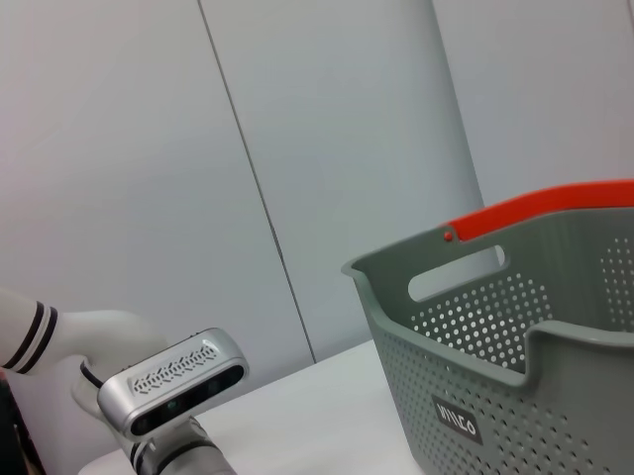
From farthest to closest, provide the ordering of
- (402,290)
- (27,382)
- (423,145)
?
1. (423,145)
2. (27,382)
3. (402,290)

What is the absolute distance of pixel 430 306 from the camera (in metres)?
0.598

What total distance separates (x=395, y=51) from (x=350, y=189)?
0.220 meters

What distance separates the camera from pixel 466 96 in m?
0.903

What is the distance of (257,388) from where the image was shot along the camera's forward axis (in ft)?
2.956

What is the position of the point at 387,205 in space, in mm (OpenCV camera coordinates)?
(102, -56, 948)

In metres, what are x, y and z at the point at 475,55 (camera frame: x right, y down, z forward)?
(0.216, -0.261, 0.854)

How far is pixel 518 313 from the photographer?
2.050ft

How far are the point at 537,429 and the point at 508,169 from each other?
0.612m

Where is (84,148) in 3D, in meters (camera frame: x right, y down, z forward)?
(-0.312, -0.120, 0.791)

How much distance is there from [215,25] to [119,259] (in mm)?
346

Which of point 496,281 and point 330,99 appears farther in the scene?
point 330,99

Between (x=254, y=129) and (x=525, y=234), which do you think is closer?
(x=525, y=234)

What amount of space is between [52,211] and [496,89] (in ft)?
2.035

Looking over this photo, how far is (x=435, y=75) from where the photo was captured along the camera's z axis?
0.945m

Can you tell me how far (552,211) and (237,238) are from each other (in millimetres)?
441

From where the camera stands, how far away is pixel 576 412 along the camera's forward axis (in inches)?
11.36

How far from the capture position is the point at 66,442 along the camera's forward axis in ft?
2.657

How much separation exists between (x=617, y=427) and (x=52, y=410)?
738 millimetres

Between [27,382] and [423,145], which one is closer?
[27,382]

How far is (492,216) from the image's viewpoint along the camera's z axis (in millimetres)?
618

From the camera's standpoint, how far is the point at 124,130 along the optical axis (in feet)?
2.639

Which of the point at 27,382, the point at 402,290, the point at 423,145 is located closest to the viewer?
the point at 402,290
